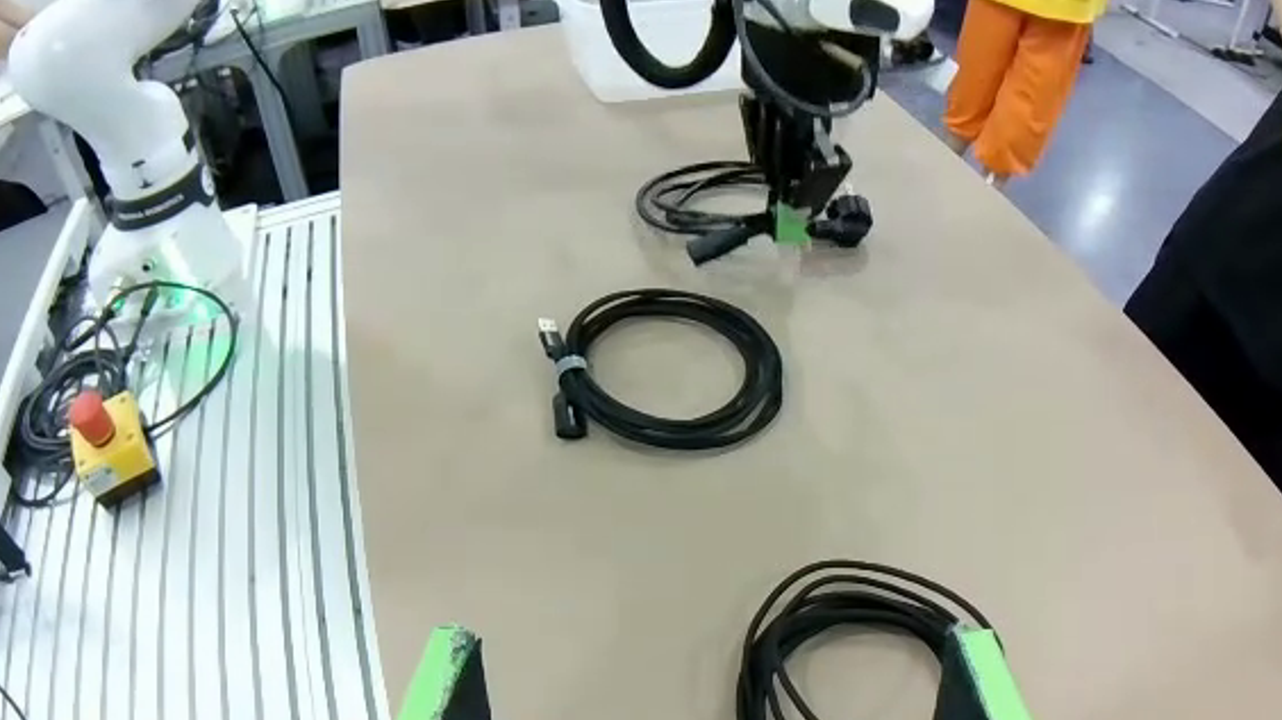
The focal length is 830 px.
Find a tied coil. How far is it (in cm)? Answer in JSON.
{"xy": [758, 384], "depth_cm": 53.2}
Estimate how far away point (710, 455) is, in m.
0.510
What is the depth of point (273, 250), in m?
0.915
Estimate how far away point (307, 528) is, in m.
0.641
